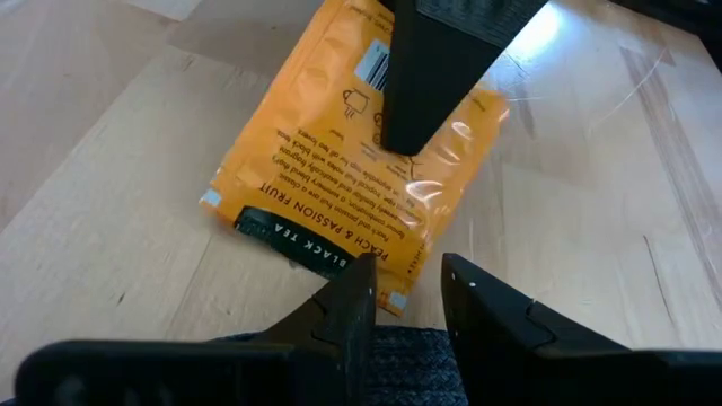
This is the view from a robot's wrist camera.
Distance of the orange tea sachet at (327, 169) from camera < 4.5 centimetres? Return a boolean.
False
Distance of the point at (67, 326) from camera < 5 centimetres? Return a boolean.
False
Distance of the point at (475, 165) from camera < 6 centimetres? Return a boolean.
False
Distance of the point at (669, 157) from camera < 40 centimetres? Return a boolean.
True
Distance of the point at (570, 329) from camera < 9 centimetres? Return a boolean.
True
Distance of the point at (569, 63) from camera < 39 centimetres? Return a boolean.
True
